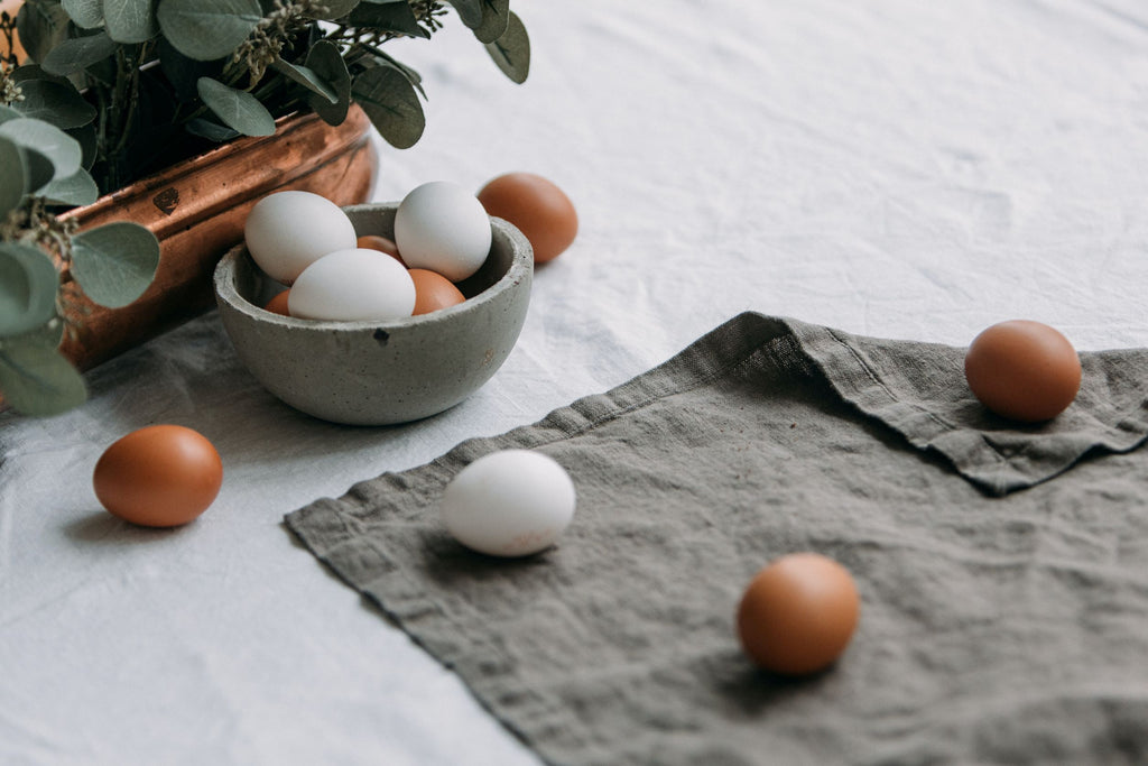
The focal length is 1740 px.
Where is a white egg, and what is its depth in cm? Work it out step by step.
Location: (509, 504)
Opposite edges: (441, 514), (573, 492)
Span in the image = sqrt((573 - 441)**2 + (514 - 492)**2) = 134 px
Actual span ~ 5.5 cm
Depth = focal length * actual span / span in the image = 1740 * 5.5 / 134 = 71.4 cm
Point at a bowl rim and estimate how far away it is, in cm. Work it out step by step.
Location: (359, 326)
Opposite edges: (219, 298), (533, 271)
Span in the image = sqrt((533 - 219)**2 + (298 - 271)**2) = 315 px
Actual span ~ 14.6 cm
Depth = focal length * actual span / span in the image = 1740 * 14.6 / 315 = 80.6 cm
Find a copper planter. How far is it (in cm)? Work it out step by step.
Location: (216, 219)
Opposite edges: (59, 347), (361, 110)
Span in the image = sqrt((361 - 59)**2 + (347 - 110)**2) = 384 px
Actual span ~ 19.1 cm
Depth = focal length * actual span / span in the image = 1740 * 19.1 / 384 = 86.5 cm
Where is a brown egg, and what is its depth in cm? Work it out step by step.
Location: (158, 476)
Opposite edges: (93, 485), (222, 468)
Span in the image = sqrt((222 - 93)**2 + (485 - 468)**2) = 130 px
Actual span ~ 5.5 cm
Depth = focal length * actual span / span in the image = 1740 * 5.5 / 130 = 73.6 cm
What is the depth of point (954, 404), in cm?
79.4
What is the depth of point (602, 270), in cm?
98.2
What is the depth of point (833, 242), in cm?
99.1
